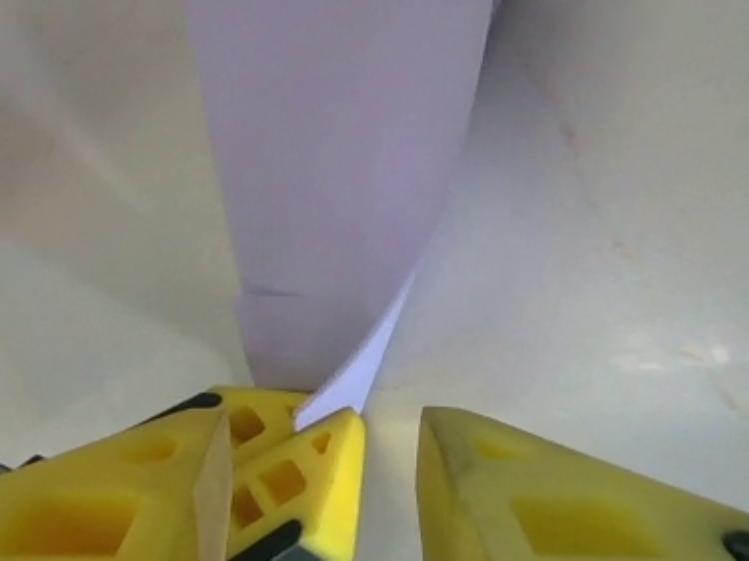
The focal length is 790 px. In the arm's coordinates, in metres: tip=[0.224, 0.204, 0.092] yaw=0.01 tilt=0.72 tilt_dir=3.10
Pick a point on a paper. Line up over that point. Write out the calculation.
Paper: at (339, 19)
Going straight down, the gripper lands at: (608, 211)
Offset right in the image: about -0.065 m
Offset up in the image: about 0.027 m
Image right, in the arm's axes = (cos(yaw), sin(yaw)) = (cos(0.01), sin(0.01)) = (1.000, 0.010)
Image up, in the arm's axes = (-sin(yaw), cos(yaw)) = (-0.010, 1.000)
Move = offset right * image right + offset up * image up = -0.065 * (1.000, 0.010) + 0.027 * (-0.010, 1.000) = (-0.065, 0.026) m
Target = tip + move = (0.224, 0.204) + (-0.065, 0.026) = (0.159, 0.230) m
Length of the move = sqrt((-0.065)^2 + 0.026^2) = 0.070 m
Lined up to begin with (within 0.02 m)? 0.070 >= 0.02, so no
